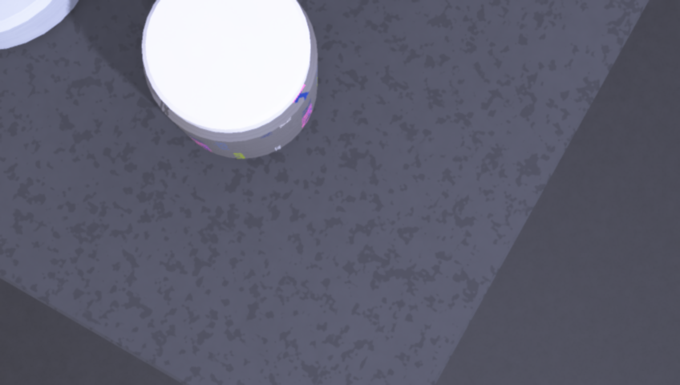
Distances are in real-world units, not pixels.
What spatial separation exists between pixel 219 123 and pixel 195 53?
32 mm

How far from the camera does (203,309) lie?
0.475 meters

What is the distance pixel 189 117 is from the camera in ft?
1.272

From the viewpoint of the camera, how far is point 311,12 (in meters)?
0.488

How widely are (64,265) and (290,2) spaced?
19.3cm

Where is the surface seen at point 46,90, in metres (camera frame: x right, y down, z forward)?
(-0.158, -0.055, 0.481)

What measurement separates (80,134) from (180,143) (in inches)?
2.12

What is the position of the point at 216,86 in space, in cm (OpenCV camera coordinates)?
(-5.3, -4.6, 38.8)

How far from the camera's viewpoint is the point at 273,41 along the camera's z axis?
390mm

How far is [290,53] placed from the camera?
0.390 m

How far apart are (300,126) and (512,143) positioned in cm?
11.7

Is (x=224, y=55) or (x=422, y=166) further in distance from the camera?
(x=422, y=166)

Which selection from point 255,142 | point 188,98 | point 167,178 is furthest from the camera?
point 167,178

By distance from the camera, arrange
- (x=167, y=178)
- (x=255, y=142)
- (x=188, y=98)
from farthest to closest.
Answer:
(x=167, y=178) → (x=255, y=142) → (x=188, y=98)

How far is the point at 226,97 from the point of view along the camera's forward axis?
1.273 feet

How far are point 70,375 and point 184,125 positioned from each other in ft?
2.610

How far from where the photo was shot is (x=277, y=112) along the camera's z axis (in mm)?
391

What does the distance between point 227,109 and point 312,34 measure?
0.056 metres

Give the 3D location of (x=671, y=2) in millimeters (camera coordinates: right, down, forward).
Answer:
(432, -248, 1165)

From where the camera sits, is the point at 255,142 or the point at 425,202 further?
the point at 425,202

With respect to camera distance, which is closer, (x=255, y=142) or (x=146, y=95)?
(x=255, y=142)

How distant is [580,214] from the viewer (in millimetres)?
1141

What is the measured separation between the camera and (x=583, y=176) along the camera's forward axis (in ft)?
3.757
